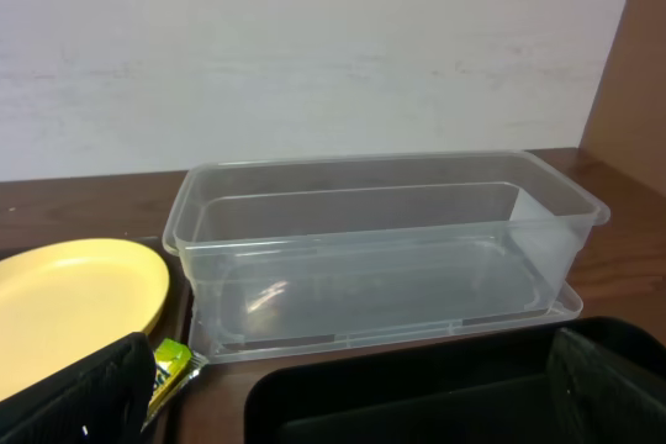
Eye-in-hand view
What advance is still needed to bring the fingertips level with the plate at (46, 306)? 198 millimeters
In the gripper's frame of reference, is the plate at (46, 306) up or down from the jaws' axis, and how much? down by 132 millimeters
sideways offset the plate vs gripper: left by 249 millimeters
